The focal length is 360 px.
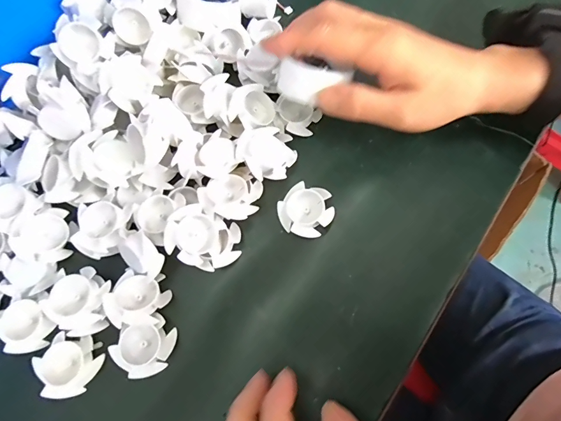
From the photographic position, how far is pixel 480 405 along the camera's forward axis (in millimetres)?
366

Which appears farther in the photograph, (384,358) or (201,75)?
(201,75)

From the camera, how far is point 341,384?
23.9 cm

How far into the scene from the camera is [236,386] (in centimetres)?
25.1

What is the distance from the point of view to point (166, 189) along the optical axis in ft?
0.918

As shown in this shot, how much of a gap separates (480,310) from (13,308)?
449mm

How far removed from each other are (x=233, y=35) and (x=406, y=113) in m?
0.172

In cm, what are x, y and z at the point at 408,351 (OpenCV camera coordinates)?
(8.9, 9.7, 24.4)

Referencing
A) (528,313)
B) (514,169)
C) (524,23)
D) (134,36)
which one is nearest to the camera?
(524,23)

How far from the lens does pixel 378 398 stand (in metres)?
0.233

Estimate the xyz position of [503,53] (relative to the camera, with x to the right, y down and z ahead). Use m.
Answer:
(0.151, -0.106, 0.233)

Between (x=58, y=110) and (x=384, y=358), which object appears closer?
(x=384, y=358)

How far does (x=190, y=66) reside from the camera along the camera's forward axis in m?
0.286

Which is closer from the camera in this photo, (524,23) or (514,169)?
(524,23)

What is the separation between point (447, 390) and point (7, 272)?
421mm

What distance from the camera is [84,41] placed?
0.958ft

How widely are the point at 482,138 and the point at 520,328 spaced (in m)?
0.246

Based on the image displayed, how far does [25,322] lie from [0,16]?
0.721 ft

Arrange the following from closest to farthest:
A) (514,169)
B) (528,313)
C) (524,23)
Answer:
1. (524,23)
2. (514,169)
3. (528,313)

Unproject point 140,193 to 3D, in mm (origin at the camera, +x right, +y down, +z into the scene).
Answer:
(-106, -13, 288)

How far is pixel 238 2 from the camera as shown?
0.313 m

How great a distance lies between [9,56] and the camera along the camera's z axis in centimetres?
29.7

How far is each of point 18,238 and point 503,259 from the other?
103.0 cm
